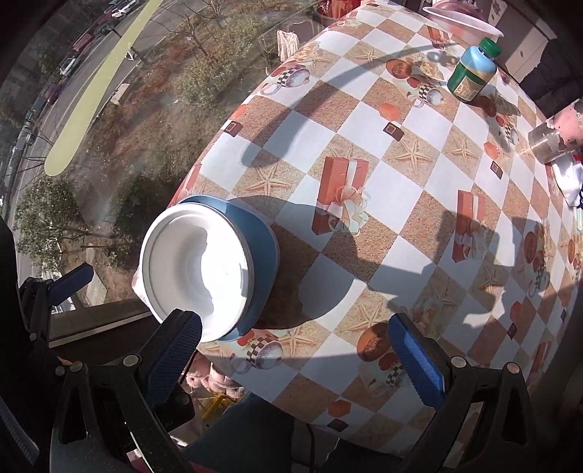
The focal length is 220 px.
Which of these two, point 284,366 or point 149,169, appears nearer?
point 284,366

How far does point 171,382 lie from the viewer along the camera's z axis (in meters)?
0.068

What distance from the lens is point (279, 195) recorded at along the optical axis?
0.889ft

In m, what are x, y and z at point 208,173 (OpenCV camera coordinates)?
(-0.115, -0.100, 0.278)

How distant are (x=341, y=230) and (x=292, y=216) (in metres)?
0.061

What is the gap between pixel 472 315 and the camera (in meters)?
0.232

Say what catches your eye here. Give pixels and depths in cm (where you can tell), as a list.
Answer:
- blue bowl (263, 254)
- toppled jar (554, 140)
- green bottle (472, 71)
- pink-rimmed white dish (463, 16)
- white bowl (196, 271): 25.4 cm

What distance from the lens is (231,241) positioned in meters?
0.194

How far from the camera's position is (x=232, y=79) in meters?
1.176

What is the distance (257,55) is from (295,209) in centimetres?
162.5

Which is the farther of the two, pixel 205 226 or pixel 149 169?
pixel 149 169

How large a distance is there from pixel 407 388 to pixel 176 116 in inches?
68.94

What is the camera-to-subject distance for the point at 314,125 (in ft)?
0.877

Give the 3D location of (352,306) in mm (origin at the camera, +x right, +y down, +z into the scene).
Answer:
(71, 70, 258)

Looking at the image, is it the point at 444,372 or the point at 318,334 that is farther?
the point at 318,334

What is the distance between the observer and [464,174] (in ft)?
0.789

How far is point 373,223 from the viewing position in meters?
0.256

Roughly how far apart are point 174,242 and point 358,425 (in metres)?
0.360
